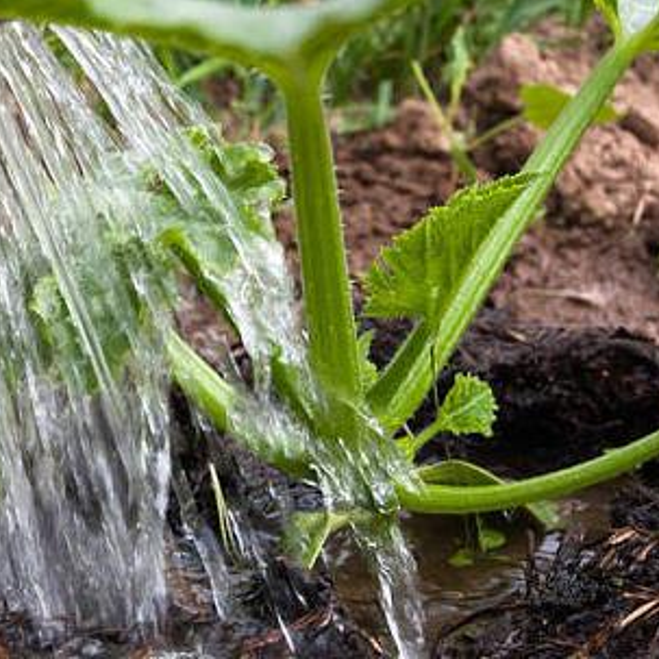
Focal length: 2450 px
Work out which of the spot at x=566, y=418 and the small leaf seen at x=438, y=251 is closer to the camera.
the small leaf seen at x=438, y=251
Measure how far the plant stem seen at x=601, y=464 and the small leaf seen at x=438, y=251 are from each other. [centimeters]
about 7.8 centimeters
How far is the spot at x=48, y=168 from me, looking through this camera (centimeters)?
about 75.7 centimeters
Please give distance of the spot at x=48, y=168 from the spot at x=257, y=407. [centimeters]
about 10.3 centimeters
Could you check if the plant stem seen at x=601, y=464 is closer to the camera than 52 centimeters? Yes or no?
no
